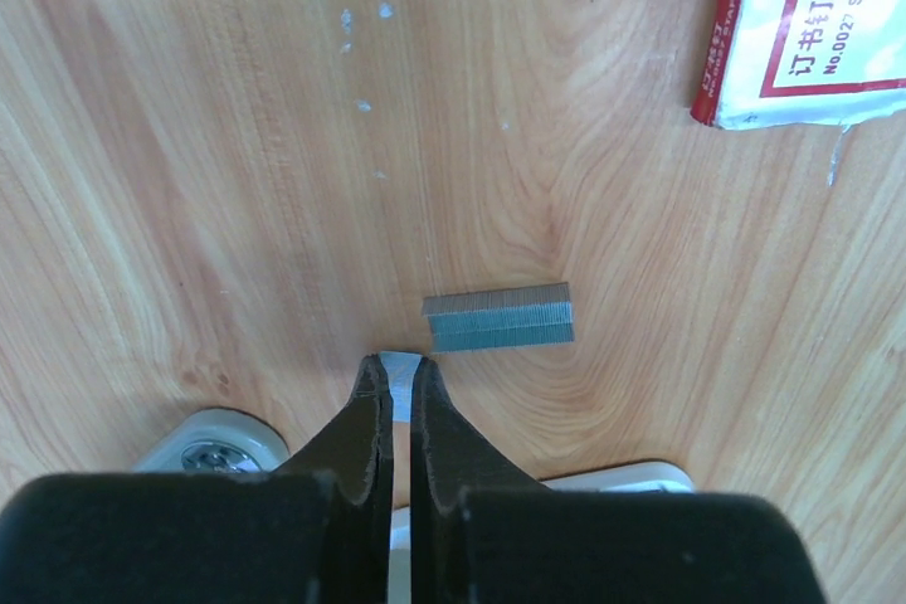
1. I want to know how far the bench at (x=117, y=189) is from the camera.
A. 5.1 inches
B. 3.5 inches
A. 5.1 inches
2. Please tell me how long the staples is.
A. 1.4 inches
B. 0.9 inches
A. 1.4 inches
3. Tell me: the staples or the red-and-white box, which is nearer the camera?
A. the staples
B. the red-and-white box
B. the red-and-white box
